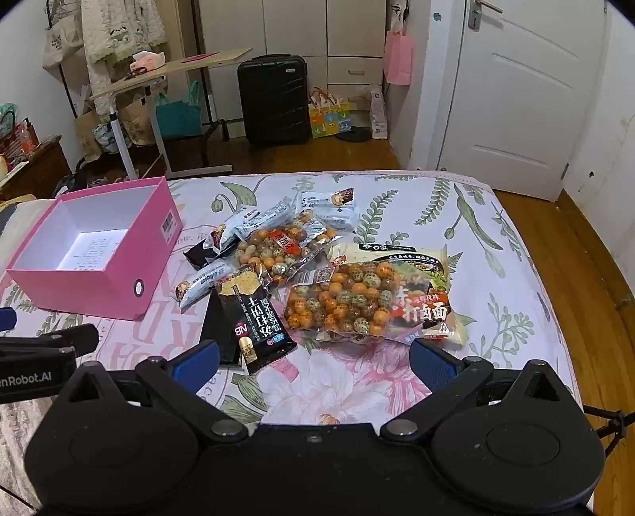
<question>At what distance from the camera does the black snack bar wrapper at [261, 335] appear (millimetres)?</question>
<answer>325mm.</answer>
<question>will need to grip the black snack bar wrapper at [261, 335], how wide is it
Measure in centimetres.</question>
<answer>5.4cm.</answer>
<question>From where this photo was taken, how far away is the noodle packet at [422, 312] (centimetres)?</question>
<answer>29.6cm.</answer>
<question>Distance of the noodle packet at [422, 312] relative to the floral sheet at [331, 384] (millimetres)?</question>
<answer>124mm.</answer>
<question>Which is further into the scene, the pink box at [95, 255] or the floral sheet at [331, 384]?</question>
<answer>The pink box.</answer>
